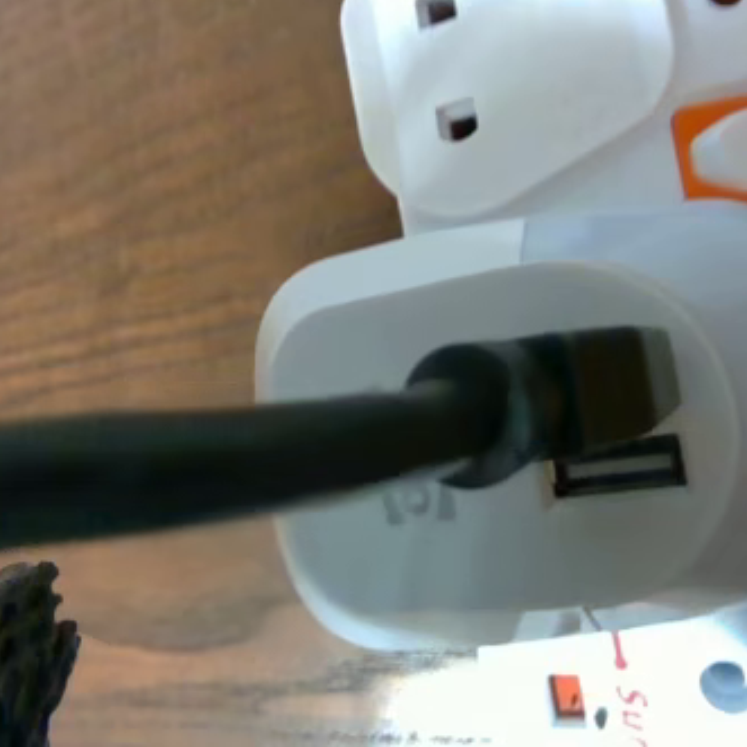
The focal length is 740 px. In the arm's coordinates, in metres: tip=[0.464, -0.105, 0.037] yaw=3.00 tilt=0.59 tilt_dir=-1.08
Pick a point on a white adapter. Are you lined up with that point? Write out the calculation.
White adapter: at (423, 558)
Spot straight below the gripper: (391, 606)
Offset right in the image ≈ 0.008 m
Offset up in the image ≈ 0.009 m
Image right, in the arm's axes = (cos(yaw), sin(yaw)) = (cos(3.00), sin(3.00)) = (-0.990, 0.141)
Image up, in the arm's axes = (-sin(yaw), cos(yaw)) = (-0.141, -0.990)
Move = offset right × image right + offset up × image up = 0.008 × (-0.990, 0.141) + 0.009 × (-0.141, -0.990) = (-0.009, -0.008) m
Target = tip + move = (0.464, -0.105) + (-0.009, -0.008) = (0.455, -0.113) m
Length of the move = √((-0.009)² + (-0.008)²) = 0.012 m
Lined up (within 0.02 m)? 0.012 < 0.02, so yes
